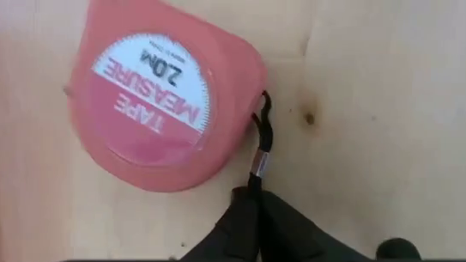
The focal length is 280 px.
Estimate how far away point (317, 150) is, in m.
0.099
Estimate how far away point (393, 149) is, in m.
0.095
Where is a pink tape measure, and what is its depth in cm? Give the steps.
Location: (167, 84)
Opposite edges: (76, 61), (241, 136)
Span in pixels = √((241 - 76)² + (136 - 61)²) = 181 px
Actual span ≈ 5.6 cm
Depth = focal length · actual span / span in pixels = 280 · 5.6 / 181 = 8.7 cm
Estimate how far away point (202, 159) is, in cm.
8.6
